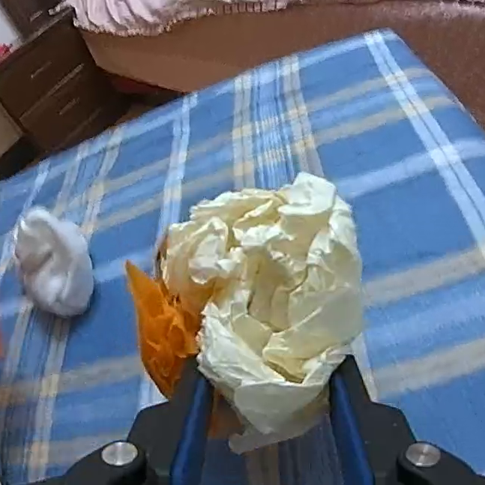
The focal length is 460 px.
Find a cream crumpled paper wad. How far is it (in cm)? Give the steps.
Position in the image: (278, 302)
Edges: (232, 191), (324, 403)
Span in the image = sqrt((324 - 232)**2 + (403 - 191)**2) = 231 px
Actual span ~ 6.0 cm
Depth = focal length * actual span / span in the image = 460 * 6.0 / 231 = 11.9 cm
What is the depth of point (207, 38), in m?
1.019
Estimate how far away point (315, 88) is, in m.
0.293
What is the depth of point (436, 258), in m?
0.176
